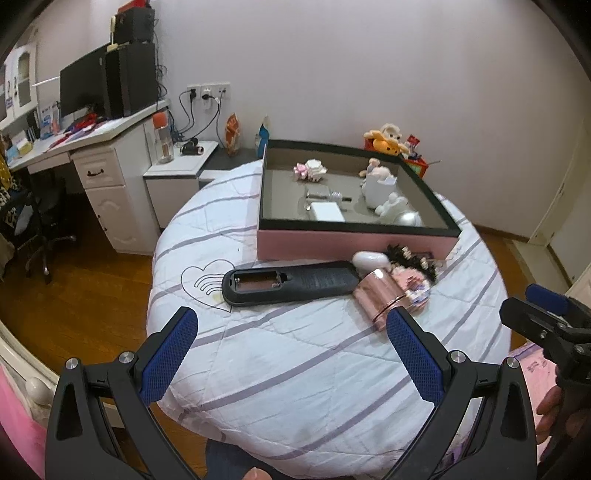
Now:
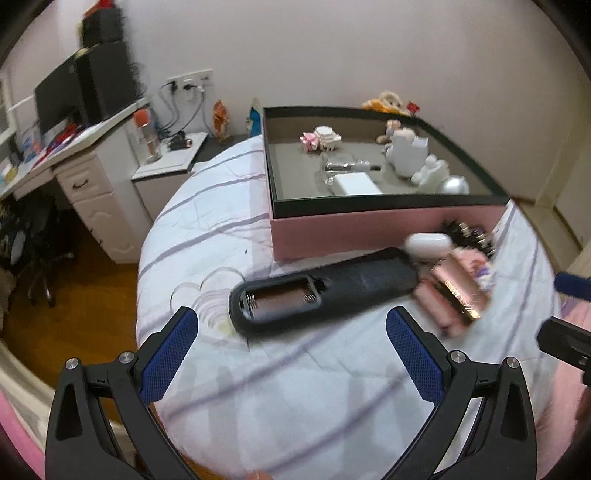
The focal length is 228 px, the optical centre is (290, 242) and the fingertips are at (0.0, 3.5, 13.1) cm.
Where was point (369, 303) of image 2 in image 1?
[318, 294]
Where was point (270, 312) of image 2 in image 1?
[249, 290]
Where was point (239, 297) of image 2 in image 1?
[229, 278]
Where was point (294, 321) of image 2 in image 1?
[264, 299]
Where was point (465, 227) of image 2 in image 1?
[407, 251]
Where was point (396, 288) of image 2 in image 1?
[340, 289]
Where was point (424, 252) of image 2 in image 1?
[366, 265]
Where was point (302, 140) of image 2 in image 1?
[295, 170]
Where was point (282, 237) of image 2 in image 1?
[263, 243]
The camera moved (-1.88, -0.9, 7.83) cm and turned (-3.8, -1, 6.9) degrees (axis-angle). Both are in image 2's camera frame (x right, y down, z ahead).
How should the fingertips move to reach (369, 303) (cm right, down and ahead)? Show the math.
Match in image 1: (318, 294)
Lens distortion: too large to triangulate
Depth ≈ 15.1 cm
Right of the camera ≈ 5.6 cm
Down from the camera ≈ 4.3 cm
From the fingertips = (right, down, depth) - fingertips = (5.6, 4.3, 15.1) - (0.0, 3.5, 13.1) = (5.6, 0.8, 2.0) cm
Between the fingers? no
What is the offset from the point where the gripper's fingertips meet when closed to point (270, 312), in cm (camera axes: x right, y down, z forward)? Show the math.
Match in image 1: (249, 290)
Lens distortion: small
Corrected for the turn = (249, 290) rotated by (3.8, 1, -6.9) degrees = (259, 279)
Shift in y = 279 - 312 = -33 px
Pixels from centre = 279 - 242 = 37 px
Depth = (focal length · move down - pixels from centre · move ahead) / shift = (228 · (-0.9) - 37 · 7.83) / (-33) = (-205.2 - 289.71) / (-33) = -494.91 / (-33) = 15.0 cm
Right of the camera ≈ -1.3 cm
Down from the camera ≈ 4.8 cm
From the fingertips = (right, down, depth) - fingertips = (-1.3, 4.8, 15.0) - (0.0, 3.5, 13.1) = (-1.3, 1.3, 1.9) cm
Between the fingers? no
